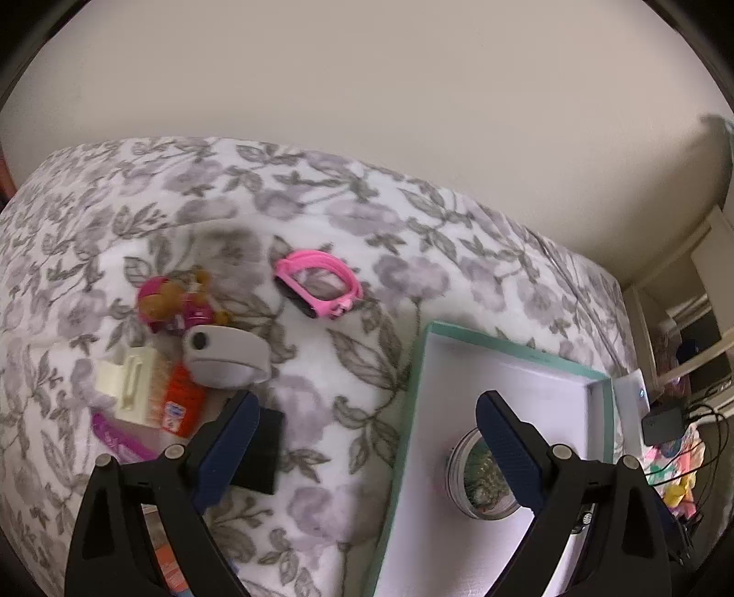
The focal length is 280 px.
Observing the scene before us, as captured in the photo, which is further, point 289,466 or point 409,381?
point 409,381

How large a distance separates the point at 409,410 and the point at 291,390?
79 mm

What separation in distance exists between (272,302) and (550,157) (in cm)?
36.7

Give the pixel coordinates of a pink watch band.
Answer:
[319, 287]

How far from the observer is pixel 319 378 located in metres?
0.189

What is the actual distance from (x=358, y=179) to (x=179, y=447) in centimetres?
30.2

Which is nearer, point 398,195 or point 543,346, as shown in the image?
point 543,346

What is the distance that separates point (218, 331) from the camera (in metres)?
0.133

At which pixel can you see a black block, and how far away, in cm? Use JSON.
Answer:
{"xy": [262, 453], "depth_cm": 13.6}

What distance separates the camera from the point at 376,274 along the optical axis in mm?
237

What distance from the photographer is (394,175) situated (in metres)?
0.311

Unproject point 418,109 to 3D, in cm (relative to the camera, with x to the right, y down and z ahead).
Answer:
(6.0, -23.7, 25.8)

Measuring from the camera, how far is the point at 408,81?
0.755ft

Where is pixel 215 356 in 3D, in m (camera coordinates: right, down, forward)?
(-0.076, 0.020, 0.128)

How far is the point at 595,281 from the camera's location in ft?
1.081

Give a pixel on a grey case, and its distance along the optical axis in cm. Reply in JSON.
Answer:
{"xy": [225, 356], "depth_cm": 13.1}

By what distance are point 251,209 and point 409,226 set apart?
0.522 ft

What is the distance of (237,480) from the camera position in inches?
5.02

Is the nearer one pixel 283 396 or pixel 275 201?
pixel 283 396

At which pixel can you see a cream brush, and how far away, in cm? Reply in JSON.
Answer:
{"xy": [133, 384], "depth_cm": 13.2}

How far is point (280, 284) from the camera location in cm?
20.2
